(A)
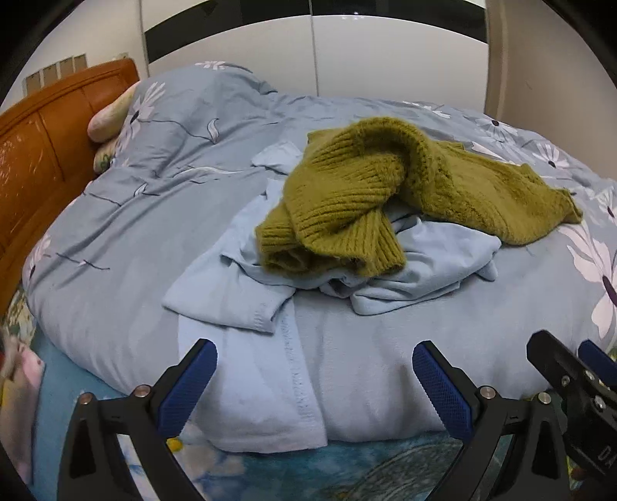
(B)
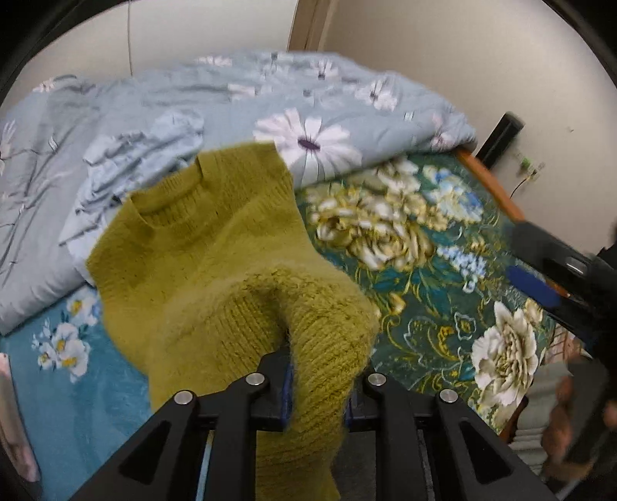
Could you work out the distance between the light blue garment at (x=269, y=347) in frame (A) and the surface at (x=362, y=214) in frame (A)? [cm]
About 10.1 cm apart.

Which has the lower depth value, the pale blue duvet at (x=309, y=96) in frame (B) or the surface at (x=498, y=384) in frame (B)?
That would be the surface at (x=498, y=384) in frame (B).

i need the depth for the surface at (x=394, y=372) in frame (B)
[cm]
The surface at (x=394, y=372) in frame (B) sits about 28.1 cm away.

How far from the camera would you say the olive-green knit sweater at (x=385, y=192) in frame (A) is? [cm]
Around 14.4 cm.

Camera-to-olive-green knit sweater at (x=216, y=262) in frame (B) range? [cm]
The camera is 28.2 cm from the olive-green knit sweater at (x=216, y=262) in frame (B).

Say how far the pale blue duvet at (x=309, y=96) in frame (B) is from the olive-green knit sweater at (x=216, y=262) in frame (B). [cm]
Straight line: 47.6 cm.

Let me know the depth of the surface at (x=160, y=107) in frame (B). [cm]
It's 44.3 cm away.

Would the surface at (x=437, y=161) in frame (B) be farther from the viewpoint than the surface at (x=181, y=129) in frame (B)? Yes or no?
yes

